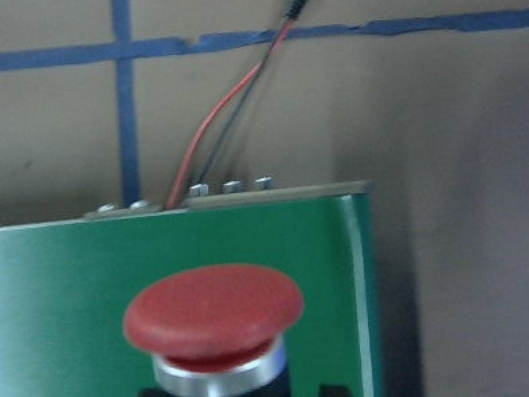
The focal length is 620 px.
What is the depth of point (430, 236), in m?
0.338
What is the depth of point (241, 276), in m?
0.157
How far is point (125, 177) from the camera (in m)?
0.340
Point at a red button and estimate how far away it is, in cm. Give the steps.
Location: (210, 319)
Opposite edges: (125, 317), (297, 317)
Apparent size = 297 - 125 = 172 px
Physical size: about 4.0 cm
Depth = focal length * physical size / apparent size = 620 * 4.0 / 172 = 14.4 cm
